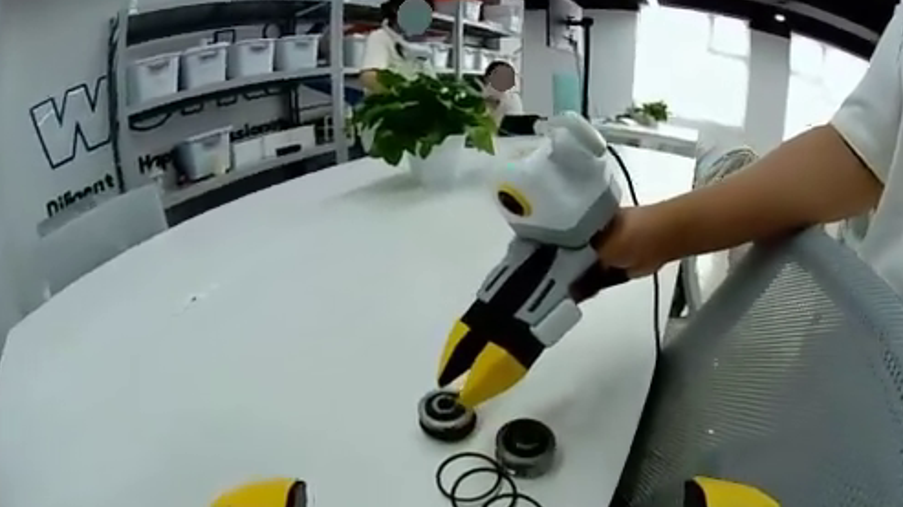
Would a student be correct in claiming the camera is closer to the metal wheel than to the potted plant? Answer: yes
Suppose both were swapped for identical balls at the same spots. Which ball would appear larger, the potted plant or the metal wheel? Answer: the metal wheel
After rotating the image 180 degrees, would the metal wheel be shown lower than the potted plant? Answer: no
